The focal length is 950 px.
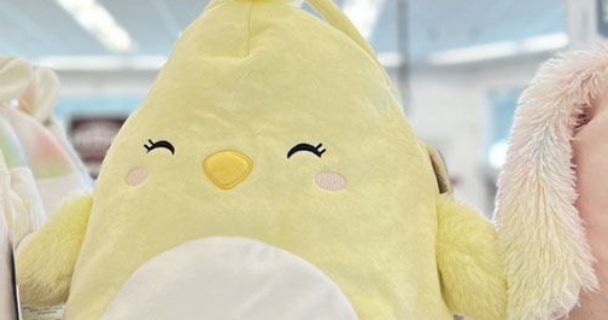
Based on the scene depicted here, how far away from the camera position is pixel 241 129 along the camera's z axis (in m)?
0.65

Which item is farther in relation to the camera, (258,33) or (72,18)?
(72,18)

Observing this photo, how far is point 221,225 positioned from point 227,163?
0.14ft

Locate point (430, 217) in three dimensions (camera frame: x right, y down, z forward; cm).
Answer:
(9, 4, 67)

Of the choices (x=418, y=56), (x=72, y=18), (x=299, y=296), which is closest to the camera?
(x=299, y=296)

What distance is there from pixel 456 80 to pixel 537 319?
10.0 meters

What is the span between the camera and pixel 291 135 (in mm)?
648

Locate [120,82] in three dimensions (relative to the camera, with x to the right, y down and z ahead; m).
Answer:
(-1.97, -0.82, 10.24)

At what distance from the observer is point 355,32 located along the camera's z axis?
28.8 inches

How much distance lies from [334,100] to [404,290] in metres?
0.14

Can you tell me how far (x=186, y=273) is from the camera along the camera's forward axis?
0.61m

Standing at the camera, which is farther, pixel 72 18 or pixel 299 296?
pixel 72 18

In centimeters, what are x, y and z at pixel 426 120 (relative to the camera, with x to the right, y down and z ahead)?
(133, -42, 1052)

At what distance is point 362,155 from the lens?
2.15ft

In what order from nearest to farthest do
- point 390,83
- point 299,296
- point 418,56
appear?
1. point 299,296
2. point 390,83
3. point 418,56

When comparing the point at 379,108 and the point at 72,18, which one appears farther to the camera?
the point at 72,18

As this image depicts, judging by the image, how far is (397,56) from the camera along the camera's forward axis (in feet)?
31.4

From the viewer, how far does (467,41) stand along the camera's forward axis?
9067 millimetres

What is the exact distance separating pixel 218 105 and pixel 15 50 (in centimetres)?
818

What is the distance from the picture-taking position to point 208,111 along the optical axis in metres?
0.66

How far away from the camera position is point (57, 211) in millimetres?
711

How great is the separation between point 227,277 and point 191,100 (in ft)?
0.43

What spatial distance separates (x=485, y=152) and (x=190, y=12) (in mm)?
4390
